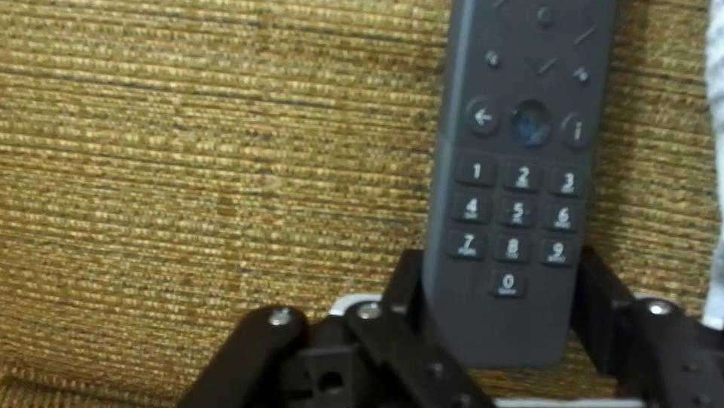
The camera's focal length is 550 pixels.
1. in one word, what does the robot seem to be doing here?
grasping
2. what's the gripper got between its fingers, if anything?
it has the lower end of a dark remote control between its fingers.
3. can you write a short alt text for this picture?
a robot gripper at the end of a dark remote control on a woven golden-brown surface.
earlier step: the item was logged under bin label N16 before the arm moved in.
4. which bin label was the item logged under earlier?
bin label N16
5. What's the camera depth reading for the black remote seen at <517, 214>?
14.1 centimetres.
